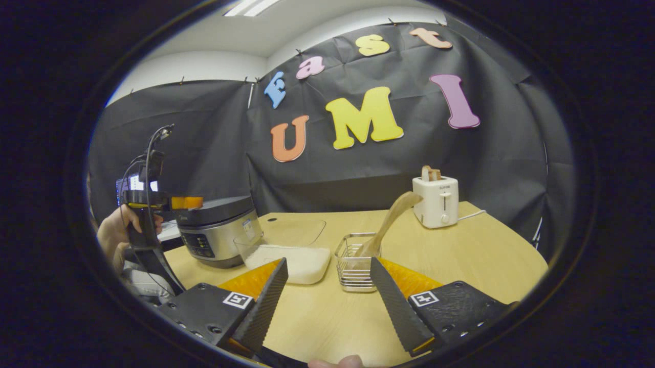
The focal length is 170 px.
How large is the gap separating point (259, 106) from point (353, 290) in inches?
59.13

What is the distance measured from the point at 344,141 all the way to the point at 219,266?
803 millimetres

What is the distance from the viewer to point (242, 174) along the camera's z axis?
1.26 m

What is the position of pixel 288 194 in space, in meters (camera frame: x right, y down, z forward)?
(-0.249, -0.039, 1.098)

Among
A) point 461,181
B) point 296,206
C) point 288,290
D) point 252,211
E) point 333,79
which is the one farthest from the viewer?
point 296,206

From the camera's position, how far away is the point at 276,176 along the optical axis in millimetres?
1117

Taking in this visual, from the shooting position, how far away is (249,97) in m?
1.16

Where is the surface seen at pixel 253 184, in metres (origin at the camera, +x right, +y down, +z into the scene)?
(-0.598, -0.145, 1.297)

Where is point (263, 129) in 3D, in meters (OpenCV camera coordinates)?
(-0.479, -0.617, 1.132)

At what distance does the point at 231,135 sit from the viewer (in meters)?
1.12

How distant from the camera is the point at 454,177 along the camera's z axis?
1.848 ft

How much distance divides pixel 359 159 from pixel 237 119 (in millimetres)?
1124

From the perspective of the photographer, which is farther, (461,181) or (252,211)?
(461,181)

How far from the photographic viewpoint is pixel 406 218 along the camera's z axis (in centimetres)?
61.5

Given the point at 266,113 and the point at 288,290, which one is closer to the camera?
the point at 288,290

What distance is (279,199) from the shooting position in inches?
45.83

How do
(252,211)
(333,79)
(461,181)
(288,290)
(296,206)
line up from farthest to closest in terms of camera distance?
1. (296,206)
2. (333,79)
3. (461,181)
4. (252,211)
5. (288,290)

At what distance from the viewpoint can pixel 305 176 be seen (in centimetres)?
98.0

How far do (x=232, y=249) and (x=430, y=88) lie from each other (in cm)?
100.6

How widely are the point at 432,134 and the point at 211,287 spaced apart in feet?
2.63

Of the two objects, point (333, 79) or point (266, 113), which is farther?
point (266, 113)

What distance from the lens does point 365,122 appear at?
71.2cm

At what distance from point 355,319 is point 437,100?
0.88 m
